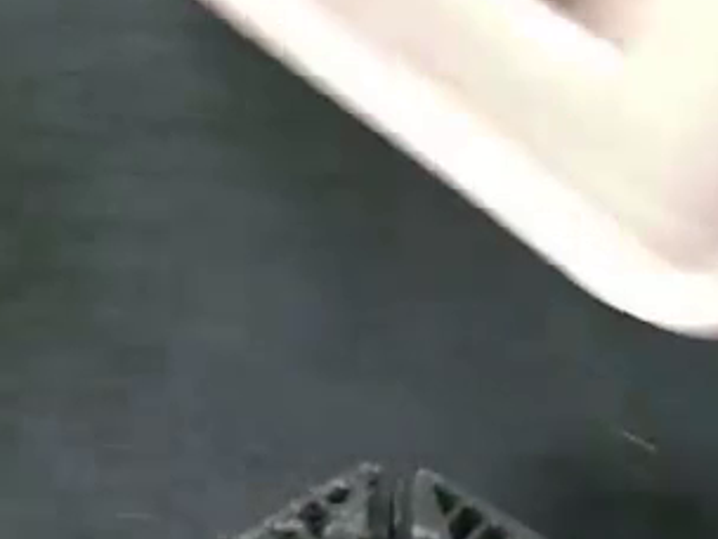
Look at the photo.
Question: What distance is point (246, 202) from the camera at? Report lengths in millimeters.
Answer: Looks like 170 mm.

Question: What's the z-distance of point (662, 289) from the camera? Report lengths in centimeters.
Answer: That's 15.2 cm.

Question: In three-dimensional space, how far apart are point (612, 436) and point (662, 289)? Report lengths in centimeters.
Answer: It comes to 2.3 cm.

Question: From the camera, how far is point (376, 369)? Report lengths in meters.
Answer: Around 0.158 m.

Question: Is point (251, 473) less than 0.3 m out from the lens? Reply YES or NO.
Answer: YES

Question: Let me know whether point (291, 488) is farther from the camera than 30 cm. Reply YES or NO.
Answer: NO

